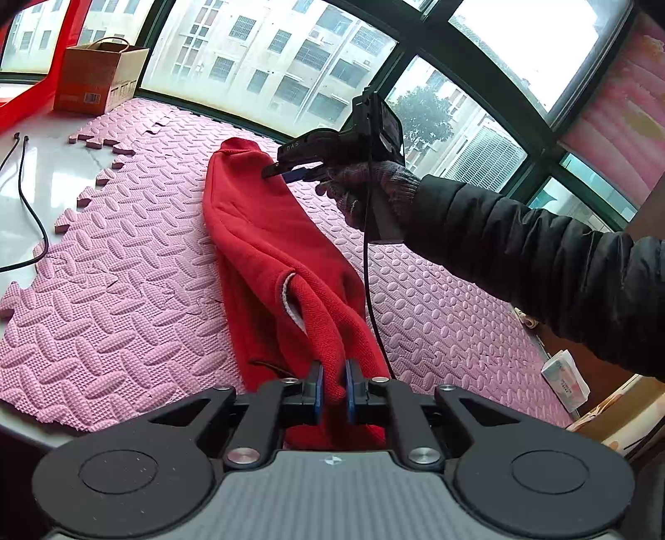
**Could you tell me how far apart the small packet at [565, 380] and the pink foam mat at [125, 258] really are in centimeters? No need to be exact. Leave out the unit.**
74

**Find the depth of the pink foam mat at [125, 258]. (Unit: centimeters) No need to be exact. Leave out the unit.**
24

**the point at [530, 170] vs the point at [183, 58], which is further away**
point at [530, 170]

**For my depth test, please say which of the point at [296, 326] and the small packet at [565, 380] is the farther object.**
small packet at [565, 380]

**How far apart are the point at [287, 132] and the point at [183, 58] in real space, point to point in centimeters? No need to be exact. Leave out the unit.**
36

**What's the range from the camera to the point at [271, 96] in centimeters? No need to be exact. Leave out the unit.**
66

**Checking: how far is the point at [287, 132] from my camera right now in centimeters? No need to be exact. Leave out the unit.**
74

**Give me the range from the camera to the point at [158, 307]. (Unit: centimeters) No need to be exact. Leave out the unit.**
23

